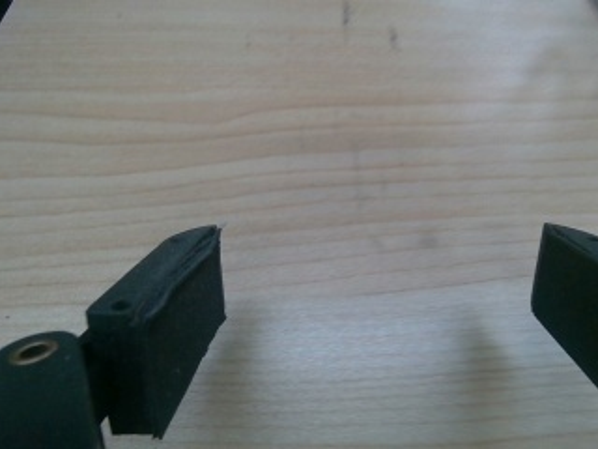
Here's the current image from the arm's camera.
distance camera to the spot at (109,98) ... 165mm
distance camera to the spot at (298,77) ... 168mm
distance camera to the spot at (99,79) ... 170mm
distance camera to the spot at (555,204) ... 135mm
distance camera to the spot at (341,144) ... 151mm
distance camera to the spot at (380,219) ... 135mm
